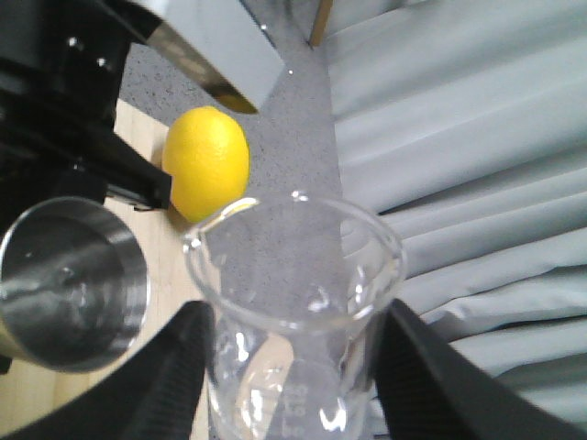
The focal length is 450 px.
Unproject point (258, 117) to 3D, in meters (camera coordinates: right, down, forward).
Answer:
(-0.047, -0.112, 0.544)

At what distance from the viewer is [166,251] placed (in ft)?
1.075

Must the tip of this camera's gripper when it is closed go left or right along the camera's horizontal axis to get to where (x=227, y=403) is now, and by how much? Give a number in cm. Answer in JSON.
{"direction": "left", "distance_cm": 1.8}

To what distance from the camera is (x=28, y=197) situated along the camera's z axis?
14.7cm

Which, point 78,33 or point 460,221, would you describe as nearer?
point 78,33

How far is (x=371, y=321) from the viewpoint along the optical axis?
0.100 metres

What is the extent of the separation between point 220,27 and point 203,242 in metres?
0.066

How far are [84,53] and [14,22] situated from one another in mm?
21

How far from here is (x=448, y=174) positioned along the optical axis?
0.632m

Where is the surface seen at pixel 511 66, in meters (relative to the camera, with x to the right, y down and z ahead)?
(0.319, -0.214, 0.673)

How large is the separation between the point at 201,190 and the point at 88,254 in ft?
0.578

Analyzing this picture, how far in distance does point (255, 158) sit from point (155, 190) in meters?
0.300

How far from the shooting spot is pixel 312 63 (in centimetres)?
75.1

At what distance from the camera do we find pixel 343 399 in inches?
4.33

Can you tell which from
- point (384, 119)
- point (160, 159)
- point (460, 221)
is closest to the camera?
point (160, 159)

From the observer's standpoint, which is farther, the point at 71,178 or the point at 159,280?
the point at 159,280

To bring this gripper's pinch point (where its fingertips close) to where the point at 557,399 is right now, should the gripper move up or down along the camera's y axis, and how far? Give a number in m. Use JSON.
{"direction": "down", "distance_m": 0.166}

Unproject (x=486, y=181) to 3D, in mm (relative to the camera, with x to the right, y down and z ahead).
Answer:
(264, -41, 627)

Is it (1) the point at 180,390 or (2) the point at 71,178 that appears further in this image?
(2) the point at 71,178

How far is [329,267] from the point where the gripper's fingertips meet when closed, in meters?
0.020

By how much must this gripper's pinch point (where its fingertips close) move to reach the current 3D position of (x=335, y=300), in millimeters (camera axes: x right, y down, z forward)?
(11, -6, 13)

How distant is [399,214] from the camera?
26.22 inches

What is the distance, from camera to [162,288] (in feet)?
1.037

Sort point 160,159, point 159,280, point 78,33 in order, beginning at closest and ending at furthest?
point 78,33 → point 159,280 → point 160,159

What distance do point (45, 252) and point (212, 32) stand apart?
0.256 ft

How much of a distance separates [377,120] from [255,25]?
62.7cm

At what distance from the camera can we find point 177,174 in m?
0.310
